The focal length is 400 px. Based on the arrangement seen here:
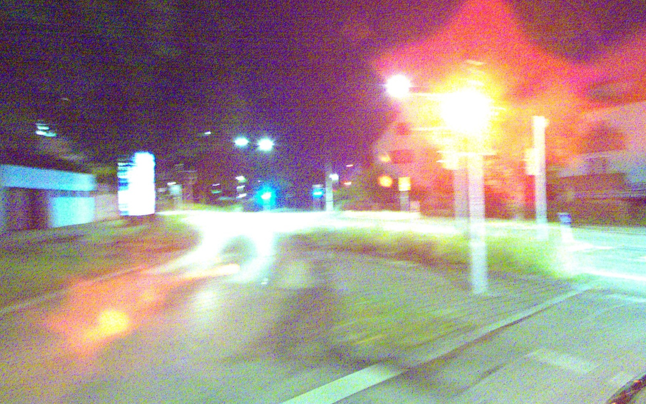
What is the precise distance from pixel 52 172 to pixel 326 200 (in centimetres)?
4096

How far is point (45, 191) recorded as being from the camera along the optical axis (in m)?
23.2

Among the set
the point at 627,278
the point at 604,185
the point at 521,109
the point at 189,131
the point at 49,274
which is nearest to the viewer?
the point at 49,274

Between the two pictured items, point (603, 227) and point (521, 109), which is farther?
point (521, 109)

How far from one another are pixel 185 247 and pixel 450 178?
34.2m

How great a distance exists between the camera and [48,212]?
23212mm

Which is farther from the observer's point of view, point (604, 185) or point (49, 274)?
point (604, 185)

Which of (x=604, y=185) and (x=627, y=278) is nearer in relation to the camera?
(x=627, y=278)

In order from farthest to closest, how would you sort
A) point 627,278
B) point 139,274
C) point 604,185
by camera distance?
point 604,185, point 627,278, point 139,274

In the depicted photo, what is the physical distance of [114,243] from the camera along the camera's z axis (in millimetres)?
13402

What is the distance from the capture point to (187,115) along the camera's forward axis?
13050mm

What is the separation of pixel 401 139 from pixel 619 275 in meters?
34.4

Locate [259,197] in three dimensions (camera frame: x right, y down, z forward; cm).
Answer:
(-1256, -82, 7820)

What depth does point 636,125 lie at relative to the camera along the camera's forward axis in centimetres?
2963

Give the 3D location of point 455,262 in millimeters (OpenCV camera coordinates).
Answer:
(3103, 1379, 9594)

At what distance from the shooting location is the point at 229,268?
8.61 metres

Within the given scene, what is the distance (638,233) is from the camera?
18957mm

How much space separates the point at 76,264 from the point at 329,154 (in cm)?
5354

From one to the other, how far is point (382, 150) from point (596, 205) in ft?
70.3

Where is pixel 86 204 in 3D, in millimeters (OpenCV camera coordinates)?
(-16500, 176, 26715)

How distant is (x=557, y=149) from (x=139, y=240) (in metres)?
20.4

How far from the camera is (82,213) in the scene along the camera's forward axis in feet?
86.3

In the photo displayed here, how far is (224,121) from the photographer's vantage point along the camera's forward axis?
14.7 metres
